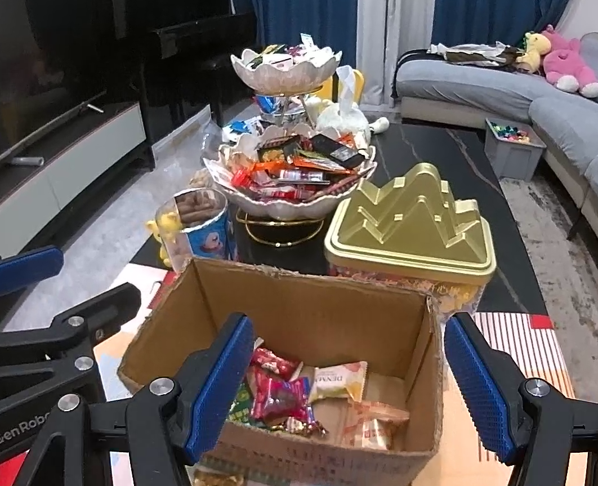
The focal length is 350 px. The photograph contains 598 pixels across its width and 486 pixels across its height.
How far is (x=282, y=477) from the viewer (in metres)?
0.276

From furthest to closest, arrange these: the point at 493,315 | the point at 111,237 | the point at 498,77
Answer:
1. the point at 498,77
2. the point at 111,237
3. the point at 493,315

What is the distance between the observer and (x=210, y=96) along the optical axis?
1.910m

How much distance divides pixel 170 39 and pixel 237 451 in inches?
67.48

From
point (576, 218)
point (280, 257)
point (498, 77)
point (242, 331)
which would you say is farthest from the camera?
point (498, 77)

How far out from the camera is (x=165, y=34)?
133.3 cm

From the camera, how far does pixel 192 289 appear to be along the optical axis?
33.0cm

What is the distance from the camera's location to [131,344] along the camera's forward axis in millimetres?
242

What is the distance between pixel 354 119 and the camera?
753 mm

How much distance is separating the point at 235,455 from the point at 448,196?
0.340m

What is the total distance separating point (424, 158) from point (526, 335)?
1.723 feet

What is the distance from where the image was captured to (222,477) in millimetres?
280

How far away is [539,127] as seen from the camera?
1276 mm

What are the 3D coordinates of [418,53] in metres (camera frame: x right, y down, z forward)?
(0.697, -1.156, 1.801)

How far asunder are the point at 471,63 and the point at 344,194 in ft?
5.600

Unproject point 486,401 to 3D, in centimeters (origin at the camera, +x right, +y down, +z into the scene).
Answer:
(4.8, 4.4, 7.6)

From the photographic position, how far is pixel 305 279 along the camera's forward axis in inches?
11.85

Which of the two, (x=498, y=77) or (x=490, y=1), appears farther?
(x=490, y=1)

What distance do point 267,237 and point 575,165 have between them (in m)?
1.169

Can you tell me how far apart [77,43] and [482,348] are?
1907 millimetres

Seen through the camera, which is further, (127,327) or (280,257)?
(280,257)

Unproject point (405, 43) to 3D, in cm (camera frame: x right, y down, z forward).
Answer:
(71.9, -142.7, 209.8)
